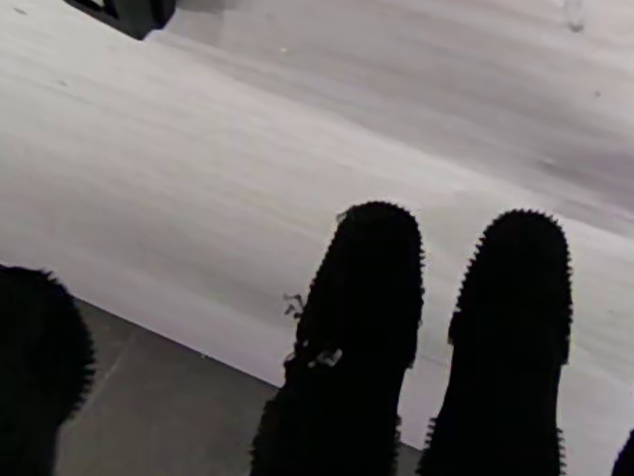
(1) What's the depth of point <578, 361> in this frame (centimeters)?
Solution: Roughly 19.6 centimeters.
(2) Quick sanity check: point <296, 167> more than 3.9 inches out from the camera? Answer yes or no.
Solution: Yes.
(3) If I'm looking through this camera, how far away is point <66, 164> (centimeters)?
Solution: That's 26.1 centimeters.
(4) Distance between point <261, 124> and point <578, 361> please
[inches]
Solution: Around 4.1 inches, point to point.
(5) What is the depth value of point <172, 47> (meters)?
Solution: Depth: 0.163 meters.
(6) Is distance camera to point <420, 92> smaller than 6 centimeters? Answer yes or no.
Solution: No.
